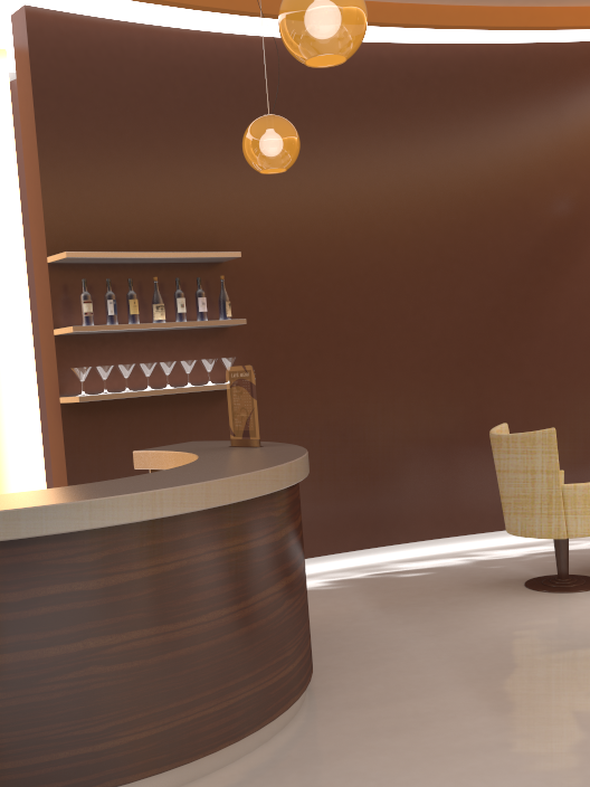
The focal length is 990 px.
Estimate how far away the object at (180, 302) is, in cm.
651.4
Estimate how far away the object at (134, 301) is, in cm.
632.2
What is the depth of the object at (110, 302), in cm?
622.8
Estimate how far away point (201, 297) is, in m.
6.561
